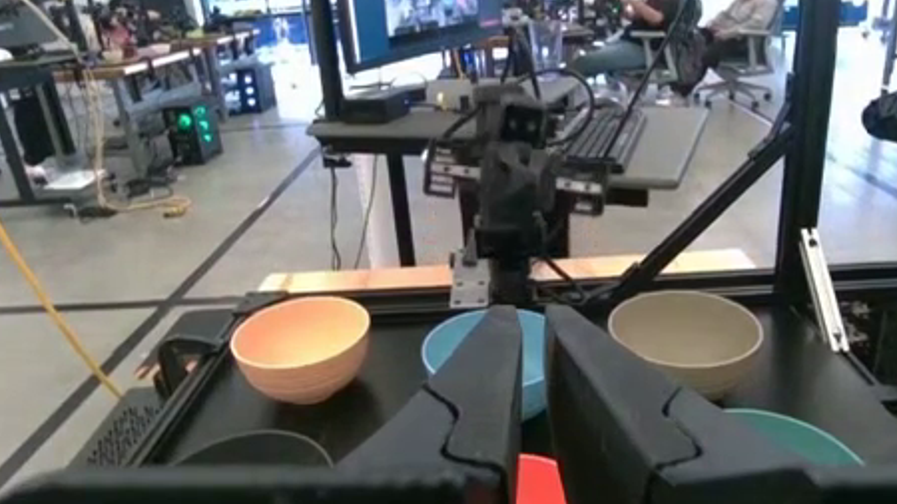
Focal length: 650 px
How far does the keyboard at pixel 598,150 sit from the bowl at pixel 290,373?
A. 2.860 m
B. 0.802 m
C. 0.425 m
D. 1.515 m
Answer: B. 0.802 m
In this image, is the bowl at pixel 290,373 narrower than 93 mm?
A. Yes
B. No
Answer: B. No
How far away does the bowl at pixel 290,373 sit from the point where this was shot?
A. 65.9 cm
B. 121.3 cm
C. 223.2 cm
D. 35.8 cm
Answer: A. 65.9 cm
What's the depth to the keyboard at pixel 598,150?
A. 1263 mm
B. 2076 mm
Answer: A. 1263 mm
